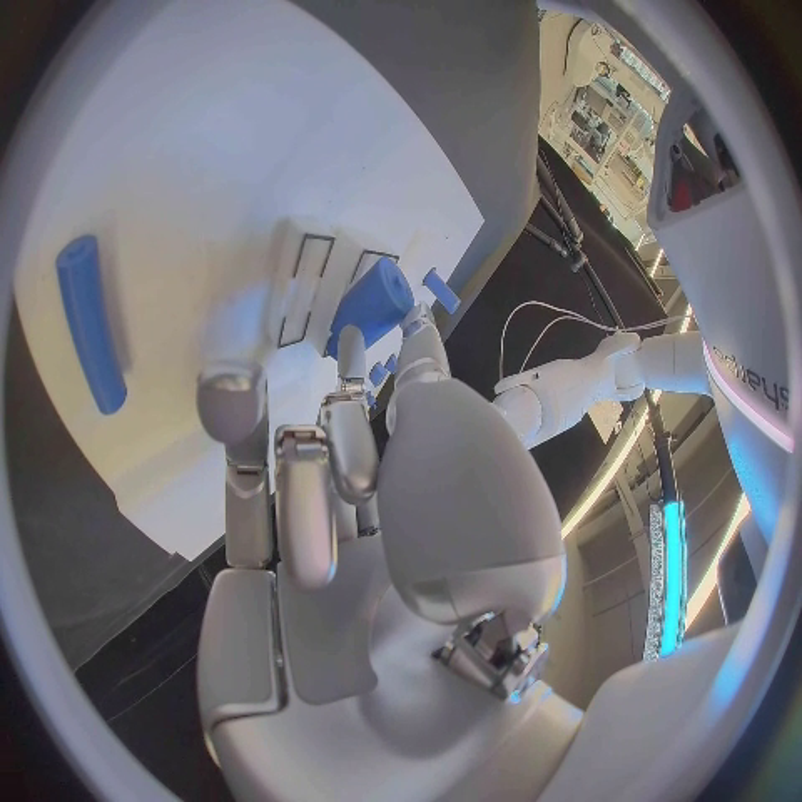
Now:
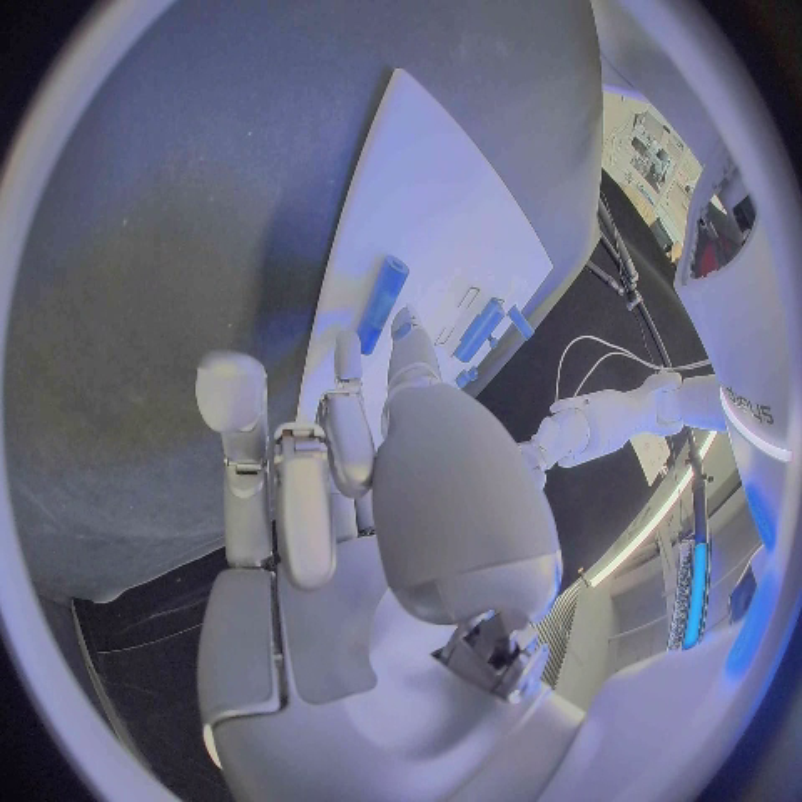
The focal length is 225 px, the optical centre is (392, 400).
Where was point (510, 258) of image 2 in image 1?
[404, 193]
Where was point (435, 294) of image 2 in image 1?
[245, 269]
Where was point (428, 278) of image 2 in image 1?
[209, 244]
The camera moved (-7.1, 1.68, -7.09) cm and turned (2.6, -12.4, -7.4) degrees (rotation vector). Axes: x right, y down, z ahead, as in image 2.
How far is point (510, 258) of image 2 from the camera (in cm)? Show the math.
In image 1: (404, 193)
Lens distortion: too large to triangulate
Estimated depth ~ 19.2 cm
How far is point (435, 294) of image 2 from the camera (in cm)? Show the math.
In image 1: (245, 269)
Lens distortion: too large to triangulate
Estimated depth ~ 16.3 cm
